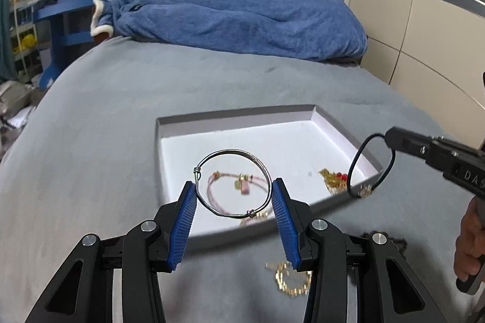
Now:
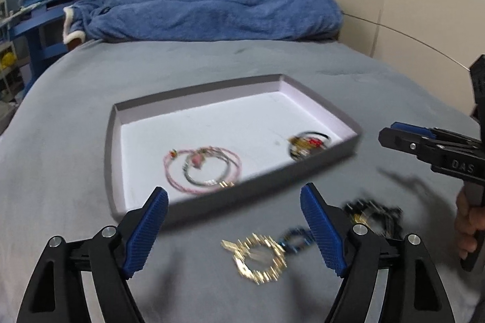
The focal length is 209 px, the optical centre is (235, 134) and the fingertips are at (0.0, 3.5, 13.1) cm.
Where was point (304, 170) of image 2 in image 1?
[333, 203]
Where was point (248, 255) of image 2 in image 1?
[286, 274]
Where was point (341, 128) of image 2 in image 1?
[365, 165]
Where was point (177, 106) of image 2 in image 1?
[218, 126]
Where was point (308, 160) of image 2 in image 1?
[339, 196]
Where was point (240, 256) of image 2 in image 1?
[280, 274]
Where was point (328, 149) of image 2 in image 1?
[354, 185]
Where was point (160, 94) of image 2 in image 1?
[203, 114]
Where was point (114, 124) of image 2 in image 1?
[157, 138]
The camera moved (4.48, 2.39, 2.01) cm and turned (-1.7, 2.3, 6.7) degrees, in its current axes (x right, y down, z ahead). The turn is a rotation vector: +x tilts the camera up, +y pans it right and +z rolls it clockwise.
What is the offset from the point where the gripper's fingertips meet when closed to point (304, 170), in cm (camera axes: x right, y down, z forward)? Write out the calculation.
Same point in image 1: (333, 203)
Lens distortion: too large to triangulate
Depth ≈ 20.5 cm
Right of the camera ≈ 7.1 cm
Down from the camera ≈ 3.7 cm
From the fingertips = (right, down, depth) − fingertips = (7.1, 3.7, 20.5) − (0.0, 3.5, 13.1) = (7.1, 0.2, 7.4) cm
Between the fingers? no
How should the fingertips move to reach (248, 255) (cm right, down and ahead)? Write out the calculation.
Same point in image 1: (286, 274)
Lens distortion: too large to triangulate
Depth ≈ 14.6 cm
Right of the camera ≈ 1.0 cm
Down from the camera ≈ 9.6 cm
From the fingertips = (right, down, depth) − fingertips = (1.0, 9.6, 14.6) − (0.0, 3.5, 13.1) = (1.0, 6.1, 1.5) cm
Between the fingers? no
